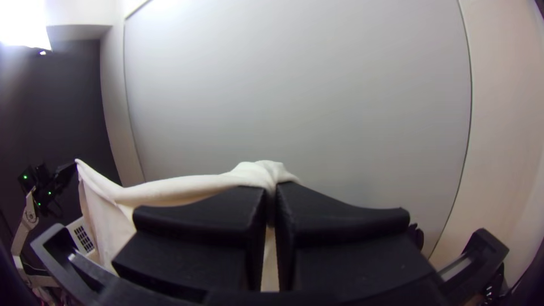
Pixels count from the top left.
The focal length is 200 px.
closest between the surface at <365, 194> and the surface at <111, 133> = the surface at <365, 194>
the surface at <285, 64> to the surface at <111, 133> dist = 1589 millimetres
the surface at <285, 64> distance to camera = 673 millimetres
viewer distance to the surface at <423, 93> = 529 millimetres
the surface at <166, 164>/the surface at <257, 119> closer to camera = the surface at <257, 119>
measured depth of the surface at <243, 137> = 801 millimetres
